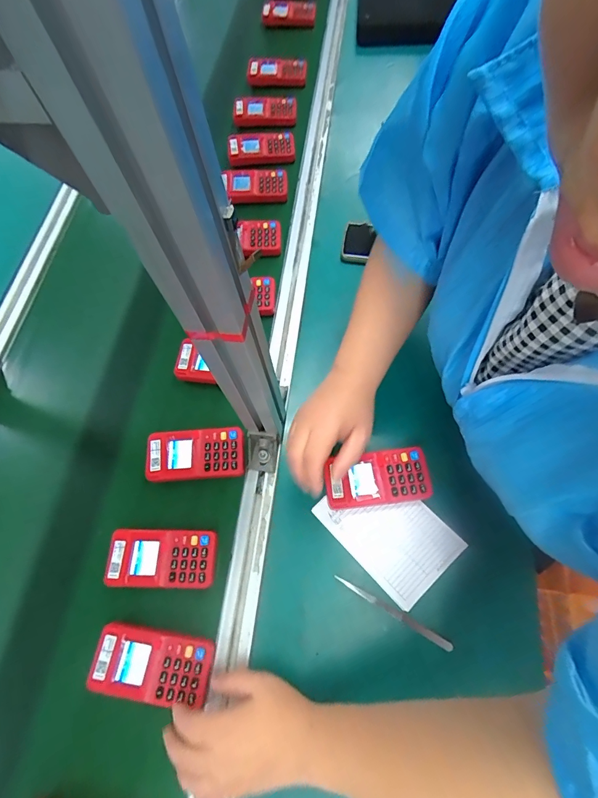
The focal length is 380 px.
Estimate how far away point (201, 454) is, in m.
0.477
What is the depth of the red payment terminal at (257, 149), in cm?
68.2
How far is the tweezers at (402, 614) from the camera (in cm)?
41.0
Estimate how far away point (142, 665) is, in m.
0.388
